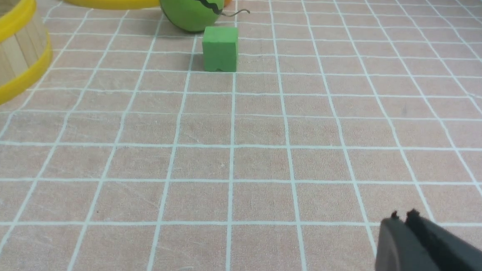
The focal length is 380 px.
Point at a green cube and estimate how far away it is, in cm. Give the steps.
Pixel: (221, 36)
Endpoints: (219, 70), (220, 27)
Size in pixels = √((220 − 219)² + (70 − 27)²) = 43 px
Actual size ≈ 4.6 cm
Distance = focal length × actual size / size in pixels = 380 × 4.6 / 43 = 40.7 cm
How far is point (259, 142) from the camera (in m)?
0.325
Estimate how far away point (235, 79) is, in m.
0.397
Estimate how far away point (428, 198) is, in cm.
28.6
